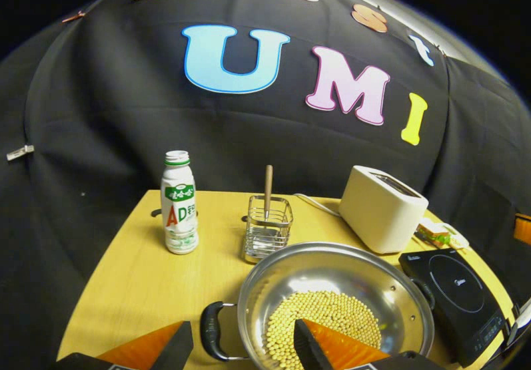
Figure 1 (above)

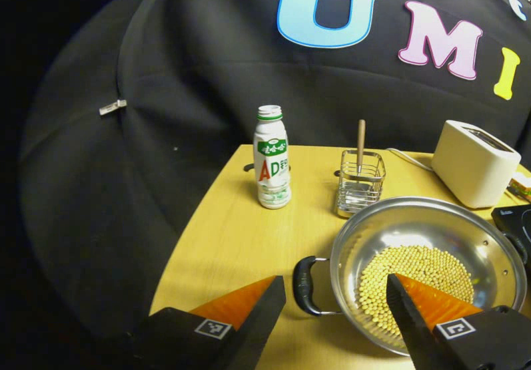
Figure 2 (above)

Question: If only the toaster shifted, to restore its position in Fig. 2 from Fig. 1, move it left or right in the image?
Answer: Right.

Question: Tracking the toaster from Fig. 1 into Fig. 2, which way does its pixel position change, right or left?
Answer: Right.

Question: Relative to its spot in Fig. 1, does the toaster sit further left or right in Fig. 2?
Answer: Right.

